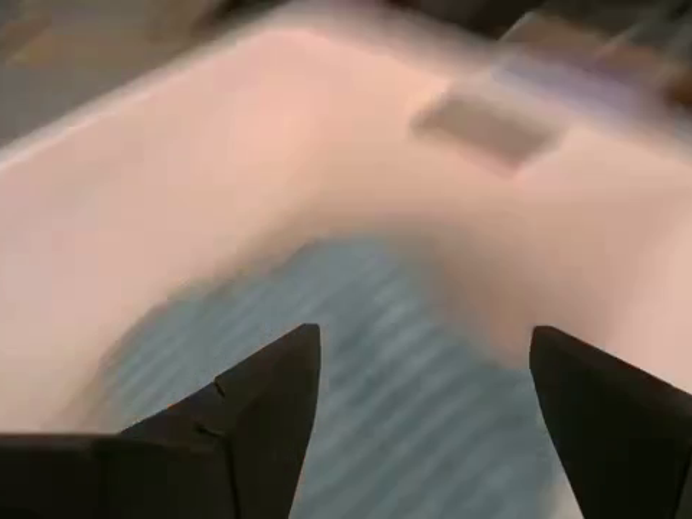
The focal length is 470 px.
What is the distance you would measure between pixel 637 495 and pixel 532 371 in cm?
3.8

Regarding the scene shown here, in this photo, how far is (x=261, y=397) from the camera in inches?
2.77

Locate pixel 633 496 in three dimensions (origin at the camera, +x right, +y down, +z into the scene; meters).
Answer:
(0.043, 0.036, 0.066)

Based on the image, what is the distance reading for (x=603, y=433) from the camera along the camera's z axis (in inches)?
2.88

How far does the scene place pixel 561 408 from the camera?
8.7cm

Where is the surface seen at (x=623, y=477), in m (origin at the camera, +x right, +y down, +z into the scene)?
(0.043, 0.034, 0.068)

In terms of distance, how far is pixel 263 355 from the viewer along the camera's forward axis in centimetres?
8.7

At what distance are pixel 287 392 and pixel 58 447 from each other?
4.6 centimetres

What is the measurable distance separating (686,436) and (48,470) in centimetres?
7.0

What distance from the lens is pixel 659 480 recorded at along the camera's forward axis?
6.0 cm

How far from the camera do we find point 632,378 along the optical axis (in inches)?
2.90

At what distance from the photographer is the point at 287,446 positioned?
0.082m

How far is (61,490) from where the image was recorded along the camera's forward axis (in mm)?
38

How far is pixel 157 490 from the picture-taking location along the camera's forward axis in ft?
0.148

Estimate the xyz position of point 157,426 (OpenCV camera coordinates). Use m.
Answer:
(-0.024, 0.022, 0.062)
